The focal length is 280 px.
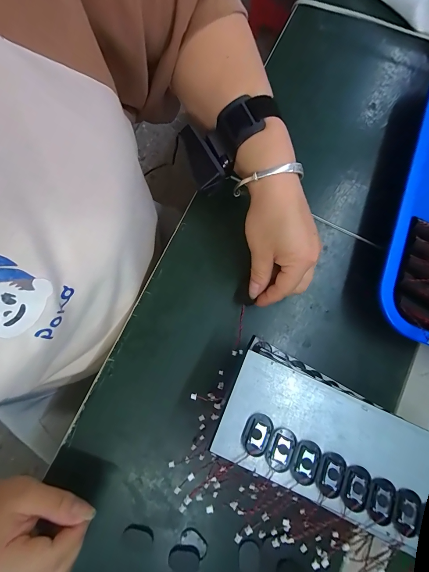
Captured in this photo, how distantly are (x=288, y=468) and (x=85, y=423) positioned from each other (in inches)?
7.79

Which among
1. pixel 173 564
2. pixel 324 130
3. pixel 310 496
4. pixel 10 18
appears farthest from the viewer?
pixel 324 130

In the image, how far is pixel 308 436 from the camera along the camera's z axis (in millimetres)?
214

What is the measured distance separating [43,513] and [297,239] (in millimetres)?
306

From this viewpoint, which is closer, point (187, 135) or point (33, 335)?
point (33, 335)

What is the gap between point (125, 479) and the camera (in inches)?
10.79

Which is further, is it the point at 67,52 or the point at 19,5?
the point at 67,52

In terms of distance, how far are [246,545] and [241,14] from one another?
48.5cm

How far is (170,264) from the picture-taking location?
315 millimetres

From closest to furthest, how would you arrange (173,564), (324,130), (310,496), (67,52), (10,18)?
(10,18)
(67,52)
(310,496)
(173,564)
(324,130)

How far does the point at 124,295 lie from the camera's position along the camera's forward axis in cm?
29.7

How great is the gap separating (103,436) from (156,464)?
2.35 inches

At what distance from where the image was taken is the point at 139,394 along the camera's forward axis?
0.295 metres

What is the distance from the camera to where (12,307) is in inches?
7.70

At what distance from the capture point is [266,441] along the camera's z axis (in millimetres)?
211

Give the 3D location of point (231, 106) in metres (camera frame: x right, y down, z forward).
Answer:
(0.015, -0.156, 0.242)

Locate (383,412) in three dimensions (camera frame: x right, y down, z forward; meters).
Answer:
(0.135, 0.101, 0.227)

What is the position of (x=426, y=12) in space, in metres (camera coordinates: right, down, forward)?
(0.268, -0.346, 0.353)

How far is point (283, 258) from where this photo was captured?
0.246 metres

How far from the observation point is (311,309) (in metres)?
0.311

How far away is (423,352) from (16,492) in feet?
1.340

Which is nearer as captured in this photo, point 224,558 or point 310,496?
point 310,496

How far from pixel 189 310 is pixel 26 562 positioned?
0.231 m
